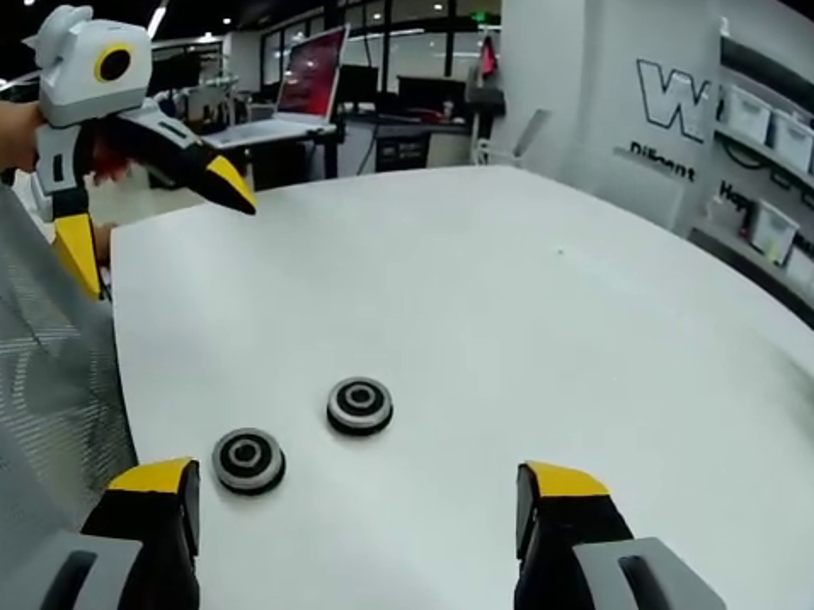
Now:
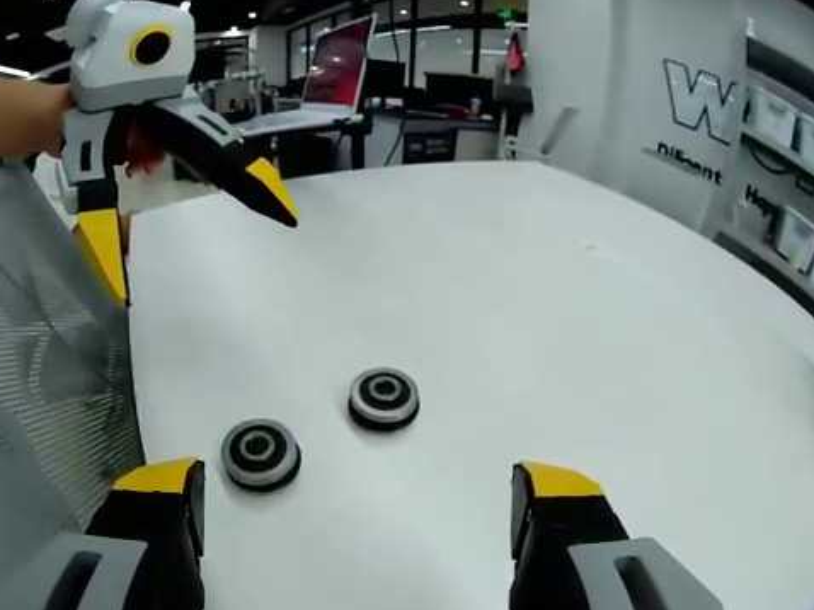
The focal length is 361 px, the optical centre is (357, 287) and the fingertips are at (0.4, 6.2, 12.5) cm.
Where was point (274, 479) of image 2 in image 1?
[262, 483]
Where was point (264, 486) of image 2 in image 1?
[253, 490]
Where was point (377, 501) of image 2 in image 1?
[357, 501]
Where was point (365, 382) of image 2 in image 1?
[342, 390]
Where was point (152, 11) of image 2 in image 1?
[114, 30]
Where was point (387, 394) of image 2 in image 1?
[362, 401]
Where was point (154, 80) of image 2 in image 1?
[116, 94]
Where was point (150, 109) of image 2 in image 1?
[114, 121]
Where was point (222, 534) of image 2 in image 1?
[216, 536]
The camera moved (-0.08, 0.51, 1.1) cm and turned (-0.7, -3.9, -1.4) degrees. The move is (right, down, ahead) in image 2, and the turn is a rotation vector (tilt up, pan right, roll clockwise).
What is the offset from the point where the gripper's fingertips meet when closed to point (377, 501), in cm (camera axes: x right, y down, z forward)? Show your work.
Same point in image 1: (357, 501)
Lens distortion: too large to triangulate
Estimated depth ≈ 16.6 cm
Right of the camera ≈ 1.0 cm
Down from the camera ≈ 11.3 cm
From the fingertips = (right, down, depth) - fingertips = (1.0, 11.3, 16.6) - (0.4, 6.2, 12.5) = (0.6, 5.1, 4.1) cm
Between the fingers? no
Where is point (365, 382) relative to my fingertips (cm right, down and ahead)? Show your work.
Same point in image 1: (342, 390)
Lens distortion: small
Corrected for the turn = (342, 390) rotated by (0.7, 3.9, 1.4) degrees = (364, 385)
Disparity in y = 385 - 382 = 3 px, too small to triangulate
Estimated depth ≈ 21.7 cm
Right of the camera ≈ 0.5 cm
Down from the camera ≈ 5.9 cm
From the fingertips = (right, down, depth) - fingertips = (0.5, 5.9, 21.7) - (0.4, 6.2, 12.5) = (0.1, -0.3, 9.2) cm
Between the fingers? no
